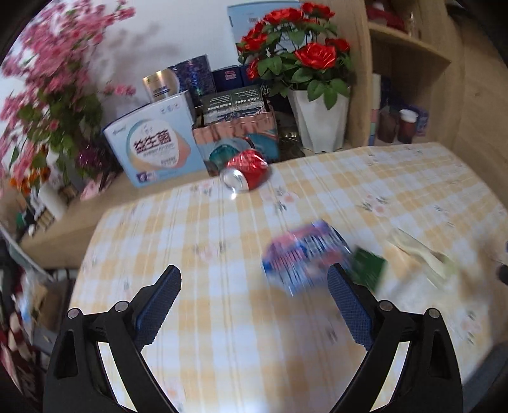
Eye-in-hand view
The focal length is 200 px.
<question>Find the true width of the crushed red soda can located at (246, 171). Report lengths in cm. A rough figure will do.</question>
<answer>10 cm.</answer>
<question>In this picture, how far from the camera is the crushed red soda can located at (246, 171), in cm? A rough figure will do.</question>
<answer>37 cm.</answer>
